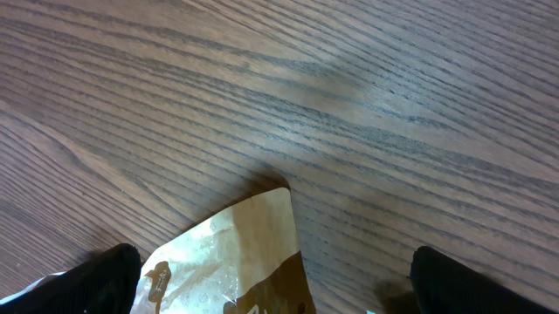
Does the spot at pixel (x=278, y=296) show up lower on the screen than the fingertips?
Yes.
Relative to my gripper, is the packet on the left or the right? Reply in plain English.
Easy: left.
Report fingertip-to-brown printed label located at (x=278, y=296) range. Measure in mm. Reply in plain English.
Around 74 mm, I'd say.
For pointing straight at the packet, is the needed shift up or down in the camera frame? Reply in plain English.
Move the hand down.
